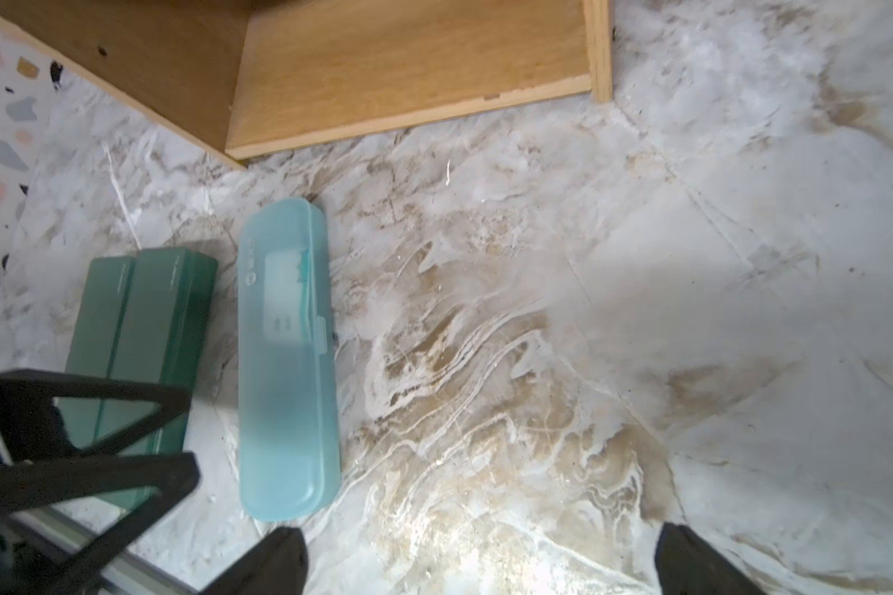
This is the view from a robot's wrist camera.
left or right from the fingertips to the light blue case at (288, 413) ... Left
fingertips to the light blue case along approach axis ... 14.4 centimeters
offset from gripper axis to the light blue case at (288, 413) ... Left: 13.6 centimeters, down: 7.4 centimeters
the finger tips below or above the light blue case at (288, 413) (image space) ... Below
